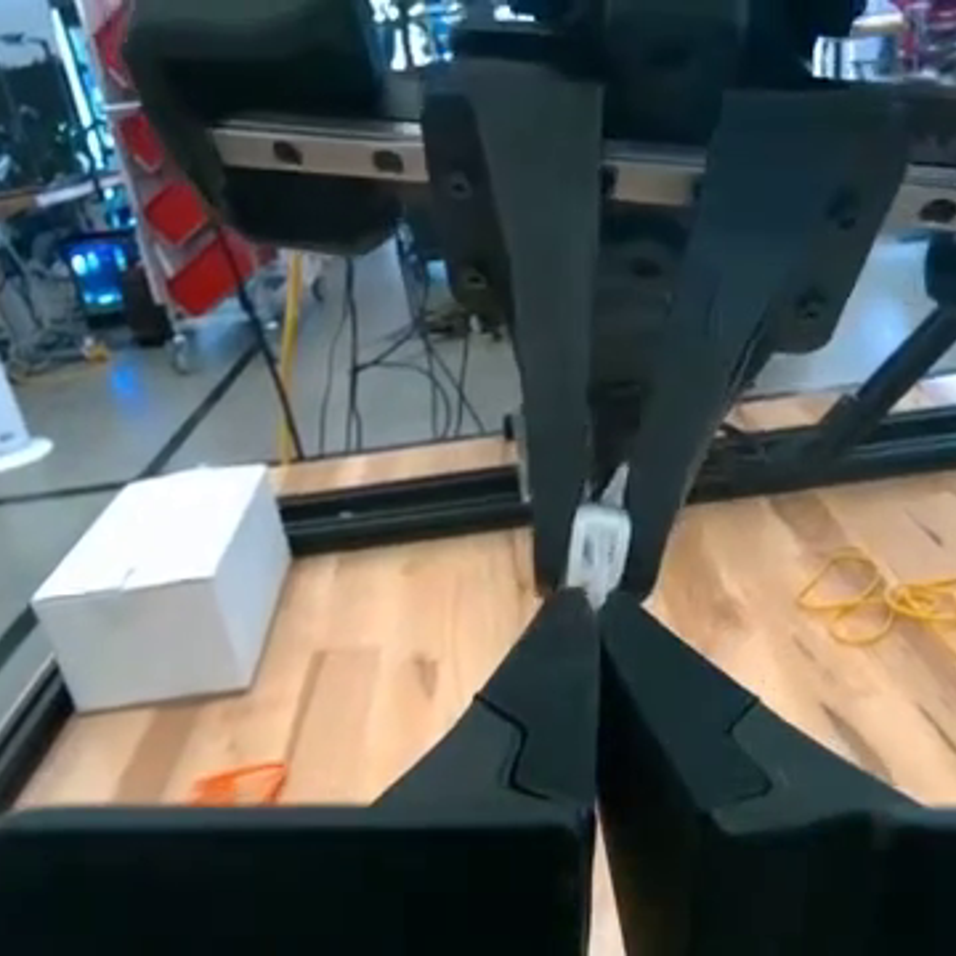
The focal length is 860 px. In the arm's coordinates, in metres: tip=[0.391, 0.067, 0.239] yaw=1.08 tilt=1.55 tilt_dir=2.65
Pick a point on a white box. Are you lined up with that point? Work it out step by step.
White box: at (152, 606)
Spot straight below the gripper: below the picture
Error right in the picture ≈ -0.236 m
Error up in the picture ≈ 0.321 m
Picture right, in the arm's axes = (cos(yaw), sin(yaw)) = (cos(1.08), sin(1.08)) = (0.471, 0.882)
Picture up, in the arm's axes = (-sin(yaw), cos(yaw)) = (-0.882, 0.471)
Move = error right × picture right + error up × picture up = -0.236 × (0.471, 0.882) + 0.321 × (-0.882, 0.471) = (-0.394, -0.057) m
Goal = tip + move = (0.391, 0.067) + (-0.394, -0.057) = (-0.003, 0.010) m
Length of the move = √((-0.394)² + (-0.057)²) = 0.398 m
Lined up (within 0.02 m)? 0.398 ≥ 0.02, so no
